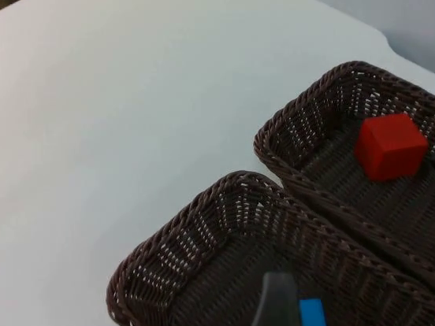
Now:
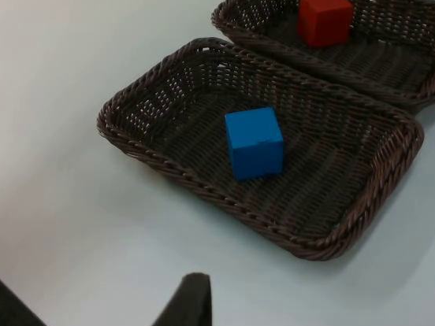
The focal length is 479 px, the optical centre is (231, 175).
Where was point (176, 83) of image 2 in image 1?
[205, 226]
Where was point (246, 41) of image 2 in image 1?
[294, 186]
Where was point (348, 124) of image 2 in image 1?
[413, 325]
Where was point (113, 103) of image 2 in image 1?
[128, 266]
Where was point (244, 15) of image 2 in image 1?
[293, 131]
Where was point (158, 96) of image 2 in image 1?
[183, 245]
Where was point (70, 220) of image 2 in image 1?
out of view
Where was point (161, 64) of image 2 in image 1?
[190, 209]
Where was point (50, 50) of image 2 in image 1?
[67, 137]
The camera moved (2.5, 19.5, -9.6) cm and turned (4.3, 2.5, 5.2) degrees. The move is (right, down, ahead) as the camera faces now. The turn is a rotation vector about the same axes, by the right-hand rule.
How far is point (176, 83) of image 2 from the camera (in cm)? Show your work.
Same point in image 1: (205, 226)
Lens distortion: small
Corrected for the turn = (205, 226) rotated by (-4.3, -2.5, -5.2) degrees = (190, 266)
Parallax in y = 266 - 83 = 183 px
Pixels from centre = 266 - 175 = 91 px
Depth = (focal length * move down - pixels from centre * move ahead) / parallax = (479 * 19.5 - 91 * (-9.6)) / 183 = (9340.5 - (-873.6)) / 183 = 10214.1 / 183 = 55.8 cm
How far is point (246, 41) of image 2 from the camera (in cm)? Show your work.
Same point in image 1: (294, 186)
Lens distortion: small
Corrected for the turn = (294, 186) rotated by (-4.3, -2.5, -5.2) degrees = (275, 217)
Parallax in y = 217 - 41 = 176 px
Pixels from centre = 217 - 175 = 42 px
Depth = (focal length * move down - pixels from centre * move ahead) / parallax = (479 * 19.5 - 42 * (-9.6)) / 176 = (9340.5 - (-403.2)) / 176 = 9743.7 / 176 = 55.4 cm
